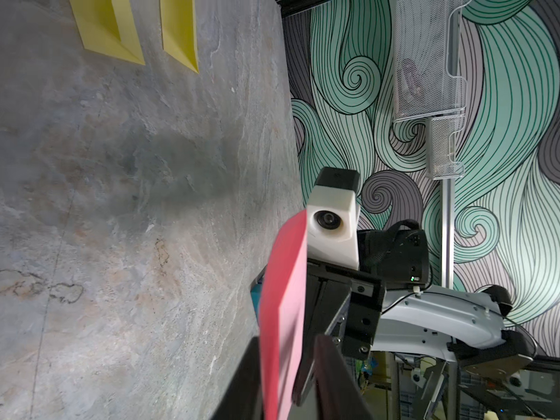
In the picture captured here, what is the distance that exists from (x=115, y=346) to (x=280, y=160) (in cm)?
47.1

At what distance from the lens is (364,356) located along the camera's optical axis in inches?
8.06

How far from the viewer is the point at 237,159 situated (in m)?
0.43

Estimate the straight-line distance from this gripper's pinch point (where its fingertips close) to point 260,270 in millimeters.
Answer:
394

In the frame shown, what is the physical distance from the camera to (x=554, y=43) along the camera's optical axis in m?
0.51

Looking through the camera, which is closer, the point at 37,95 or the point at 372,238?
the point at 37,95

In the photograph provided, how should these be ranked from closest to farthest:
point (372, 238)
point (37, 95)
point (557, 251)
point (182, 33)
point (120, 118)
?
point (37, 95)
point (120, 118)
point (372, 238)
point (182, 33)
point (557, 251)

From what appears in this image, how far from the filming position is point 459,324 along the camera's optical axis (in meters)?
0.31

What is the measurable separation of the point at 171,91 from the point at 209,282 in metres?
0.24

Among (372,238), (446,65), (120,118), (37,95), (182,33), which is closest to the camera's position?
(37,95)

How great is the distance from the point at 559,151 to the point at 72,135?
0.92 meters

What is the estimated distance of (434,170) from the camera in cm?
58.1

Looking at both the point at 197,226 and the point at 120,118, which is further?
the point at 197,226

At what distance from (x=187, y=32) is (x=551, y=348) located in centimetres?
113.3

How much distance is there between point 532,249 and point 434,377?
0.46 meters

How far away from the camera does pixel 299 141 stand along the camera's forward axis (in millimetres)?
782

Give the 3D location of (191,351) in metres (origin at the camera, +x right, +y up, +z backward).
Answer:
(-0.112, -0.170, -0.304)

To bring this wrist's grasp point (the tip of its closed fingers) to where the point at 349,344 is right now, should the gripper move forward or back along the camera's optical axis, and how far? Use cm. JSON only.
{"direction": "forward", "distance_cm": 11.2}

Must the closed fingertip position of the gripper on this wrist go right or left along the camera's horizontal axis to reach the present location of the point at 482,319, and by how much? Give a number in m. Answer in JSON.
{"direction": "right", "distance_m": 0.280}

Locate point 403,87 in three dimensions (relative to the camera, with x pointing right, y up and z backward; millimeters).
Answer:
(302, 280, -564)

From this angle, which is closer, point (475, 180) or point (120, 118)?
point (120, 118)

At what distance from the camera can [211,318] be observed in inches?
13.41

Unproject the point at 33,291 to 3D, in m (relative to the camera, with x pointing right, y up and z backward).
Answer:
(-0.176, -0.054, -0.176)

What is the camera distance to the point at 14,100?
0.574ft

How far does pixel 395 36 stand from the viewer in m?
0.55

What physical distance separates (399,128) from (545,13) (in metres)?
0.35

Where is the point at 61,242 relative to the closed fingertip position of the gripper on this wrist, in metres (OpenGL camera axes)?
(-0.175, 0.029, -0.098)
